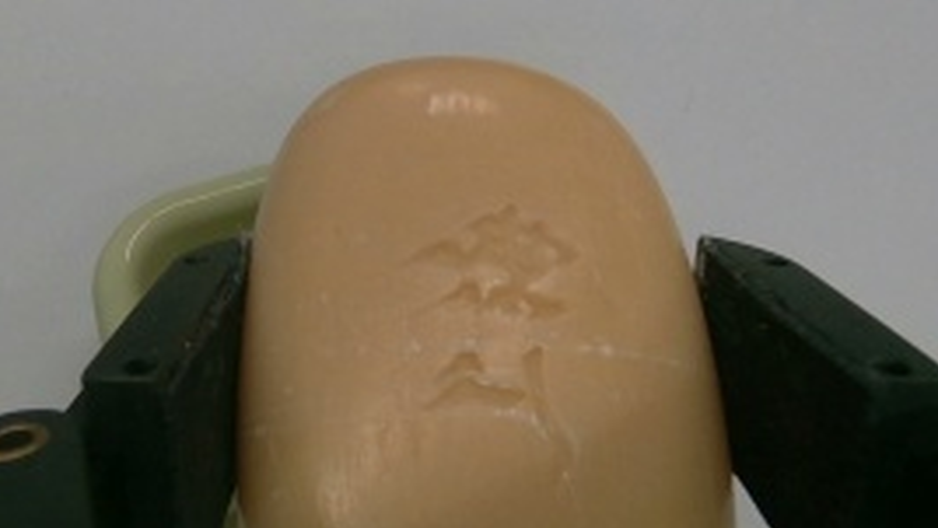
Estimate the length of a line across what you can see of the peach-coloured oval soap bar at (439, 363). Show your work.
True span ≈ 5.2 cm
Opposite edges: (243, 363), (708, 363)
Span in the image = 708 - 243 = 465 px
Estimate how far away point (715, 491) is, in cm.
7.9
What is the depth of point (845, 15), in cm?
22.5
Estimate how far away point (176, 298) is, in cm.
8.3
